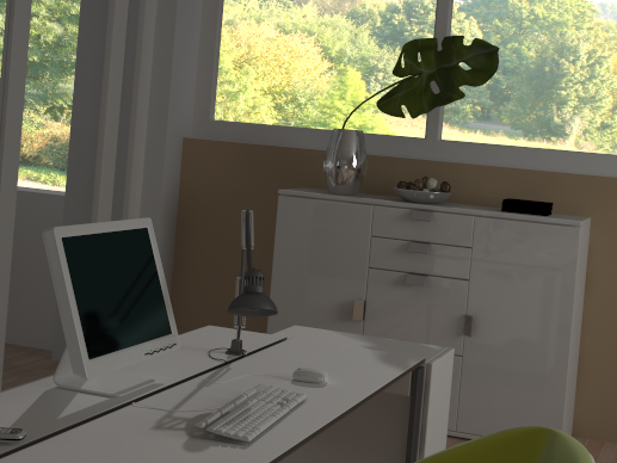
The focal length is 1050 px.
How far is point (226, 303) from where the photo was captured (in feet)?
19.3

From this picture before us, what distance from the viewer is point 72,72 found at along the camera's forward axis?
5047 millimetres

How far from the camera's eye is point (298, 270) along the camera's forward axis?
17.4 ft

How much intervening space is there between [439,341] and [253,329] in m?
1.21

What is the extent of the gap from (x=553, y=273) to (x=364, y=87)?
59.4 inches

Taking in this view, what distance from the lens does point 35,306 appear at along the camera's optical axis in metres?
5.03

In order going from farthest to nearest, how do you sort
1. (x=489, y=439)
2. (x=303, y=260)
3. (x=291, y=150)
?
1. (x=291, y=150)
2. (x=303, y=260)
3. (x=489, y=439)

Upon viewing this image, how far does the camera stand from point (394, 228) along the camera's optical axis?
5.10 meters

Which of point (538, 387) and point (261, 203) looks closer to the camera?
point (538, 387)

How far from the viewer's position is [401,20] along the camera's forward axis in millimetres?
5521

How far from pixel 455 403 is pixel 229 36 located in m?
2.39

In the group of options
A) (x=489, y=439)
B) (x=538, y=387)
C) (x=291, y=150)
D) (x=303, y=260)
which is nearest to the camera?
(x=489, y=439)

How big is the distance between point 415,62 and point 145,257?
8.57ft

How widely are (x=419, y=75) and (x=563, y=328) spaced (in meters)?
1.44

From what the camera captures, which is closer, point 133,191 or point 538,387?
point 538,387

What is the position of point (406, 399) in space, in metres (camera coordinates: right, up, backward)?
(0.33, -0.56, -3.55)

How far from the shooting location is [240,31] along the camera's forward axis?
5874 mm

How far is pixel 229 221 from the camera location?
230 inches

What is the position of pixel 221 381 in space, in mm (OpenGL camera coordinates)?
(-240, -416, -3021)

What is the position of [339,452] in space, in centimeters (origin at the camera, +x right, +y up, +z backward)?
(11, -75, -365)

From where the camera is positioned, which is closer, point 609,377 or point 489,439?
point 489,439

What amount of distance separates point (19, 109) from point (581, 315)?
281 cm

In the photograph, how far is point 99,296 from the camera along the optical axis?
2777 millimetres
